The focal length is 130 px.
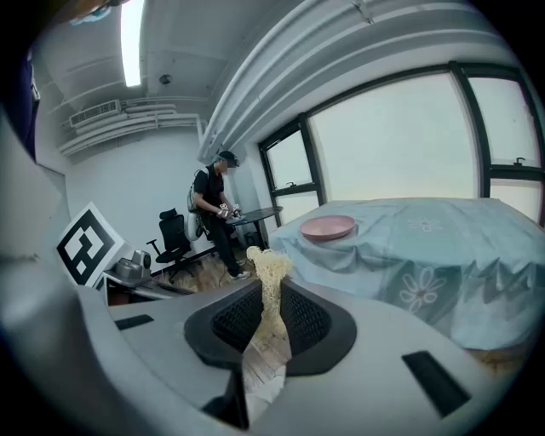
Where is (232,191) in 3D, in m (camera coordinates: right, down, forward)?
(-0.770, -0.476, 2.422)

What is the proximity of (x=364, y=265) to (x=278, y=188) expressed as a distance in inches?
71.14

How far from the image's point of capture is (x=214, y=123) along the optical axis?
1336 mm

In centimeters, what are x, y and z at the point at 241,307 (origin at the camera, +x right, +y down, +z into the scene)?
(-2.0, 6.1, 7.3)

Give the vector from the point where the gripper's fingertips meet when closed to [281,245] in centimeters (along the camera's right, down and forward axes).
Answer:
(5.2, 9.8, 52.4)

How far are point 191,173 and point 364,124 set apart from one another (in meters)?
2.769

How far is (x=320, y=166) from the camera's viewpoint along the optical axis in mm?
1391

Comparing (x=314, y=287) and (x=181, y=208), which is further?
(x=181, y=208)

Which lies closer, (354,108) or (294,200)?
(354,108)

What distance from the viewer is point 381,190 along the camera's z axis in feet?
3.238

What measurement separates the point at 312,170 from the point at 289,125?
704 mm

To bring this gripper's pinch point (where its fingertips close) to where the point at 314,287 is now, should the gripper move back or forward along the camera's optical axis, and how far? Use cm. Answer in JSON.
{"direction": "back", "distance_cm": 1.9}

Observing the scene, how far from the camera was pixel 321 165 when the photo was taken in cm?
139.1

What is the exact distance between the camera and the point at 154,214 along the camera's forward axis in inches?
71.44

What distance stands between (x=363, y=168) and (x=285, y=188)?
3.520 feet

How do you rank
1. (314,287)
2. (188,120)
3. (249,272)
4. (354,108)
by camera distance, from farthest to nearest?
(188,120) > (249,272) > (354,108) > (314,287)

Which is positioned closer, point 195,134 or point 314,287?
point 314,287

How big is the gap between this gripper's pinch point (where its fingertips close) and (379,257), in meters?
0.387

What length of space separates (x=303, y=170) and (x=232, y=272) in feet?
5.253

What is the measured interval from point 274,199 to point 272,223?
0.399 metres

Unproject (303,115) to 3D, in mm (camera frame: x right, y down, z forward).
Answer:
(361, -1161, 1247)

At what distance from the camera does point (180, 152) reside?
6.673 ft

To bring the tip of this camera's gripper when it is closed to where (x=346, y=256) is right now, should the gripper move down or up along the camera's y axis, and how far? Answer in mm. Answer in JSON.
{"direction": "down", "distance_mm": 93}

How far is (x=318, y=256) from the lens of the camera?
491 millimetres

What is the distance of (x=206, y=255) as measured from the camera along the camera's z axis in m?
2.319

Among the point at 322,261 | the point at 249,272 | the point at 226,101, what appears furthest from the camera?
the point at 249,272

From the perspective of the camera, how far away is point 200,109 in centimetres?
192.3
